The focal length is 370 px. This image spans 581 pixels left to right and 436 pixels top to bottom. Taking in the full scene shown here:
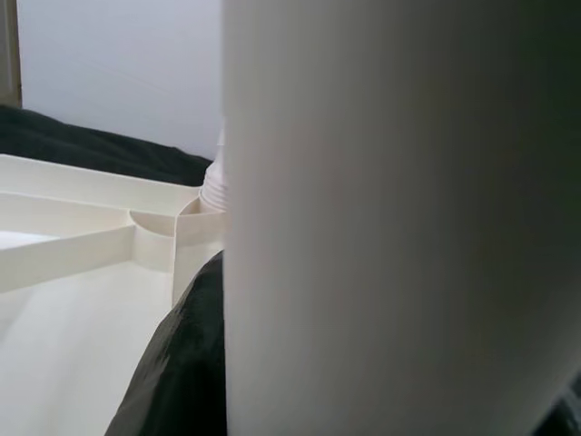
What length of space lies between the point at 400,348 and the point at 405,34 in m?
0.048

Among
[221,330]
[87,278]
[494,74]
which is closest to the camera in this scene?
[494,74]

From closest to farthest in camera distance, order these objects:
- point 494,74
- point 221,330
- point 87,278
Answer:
1. point 494,74
2. point 221,330
3. point 87,278

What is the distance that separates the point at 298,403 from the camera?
65 millimetres

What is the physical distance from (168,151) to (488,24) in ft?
1.695

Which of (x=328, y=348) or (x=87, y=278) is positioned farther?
(x=87, y=278)

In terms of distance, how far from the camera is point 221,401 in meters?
0.066

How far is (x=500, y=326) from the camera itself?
6.1cm

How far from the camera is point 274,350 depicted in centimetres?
6.3

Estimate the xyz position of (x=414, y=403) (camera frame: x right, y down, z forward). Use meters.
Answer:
(0.022, 0.034, 0.065)

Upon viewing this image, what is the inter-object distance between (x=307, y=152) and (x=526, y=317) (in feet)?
0.147

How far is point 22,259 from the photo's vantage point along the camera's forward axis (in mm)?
279

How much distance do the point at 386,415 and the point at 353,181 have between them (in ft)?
0.140

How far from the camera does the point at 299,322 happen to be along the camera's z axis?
61 mm

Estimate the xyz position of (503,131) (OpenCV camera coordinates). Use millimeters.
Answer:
(29, -11, 51)

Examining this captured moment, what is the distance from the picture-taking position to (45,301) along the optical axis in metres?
0.276

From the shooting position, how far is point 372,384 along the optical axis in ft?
0.207

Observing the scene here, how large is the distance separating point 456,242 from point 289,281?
0.087 feet

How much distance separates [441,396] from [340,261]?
0.104 feet

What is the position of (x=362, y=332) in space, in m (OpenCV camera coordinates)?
(0.012, 0.020, 0.060)

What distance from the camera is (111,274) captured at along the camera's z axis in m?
0.325

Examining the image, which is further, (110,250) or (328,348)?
(110,250)

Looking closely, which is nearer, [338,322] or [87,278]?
[338,322]
